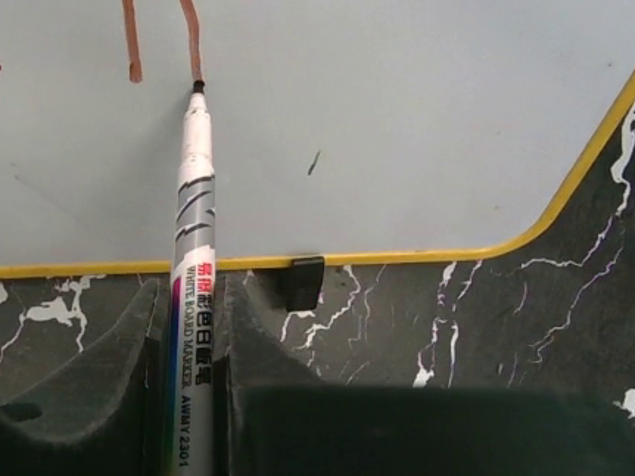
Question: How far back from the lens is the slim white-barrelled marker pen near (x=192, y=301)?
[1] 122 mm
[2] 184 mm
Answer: [1] 122 mm

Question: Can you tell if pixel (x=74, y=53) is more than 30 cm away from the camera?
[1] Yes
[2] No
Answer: [2] No

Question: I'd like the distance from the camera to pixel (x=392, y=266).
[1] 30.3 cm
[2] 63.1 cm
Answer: [1] 30.3 cm

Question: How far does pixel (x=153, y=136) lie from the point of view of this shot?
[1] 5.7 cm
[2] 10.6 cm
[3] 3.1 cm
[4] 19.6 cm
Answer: [4] 19.6 cm

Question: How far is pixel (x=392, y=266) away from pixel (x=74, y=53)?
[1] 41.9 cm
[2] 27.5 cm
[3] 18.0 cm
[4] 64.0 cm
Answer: [3] 18.0 cm

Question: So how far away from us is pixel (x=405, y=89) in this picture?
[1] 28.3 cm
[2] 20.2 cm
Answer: [2] 20.2 cm

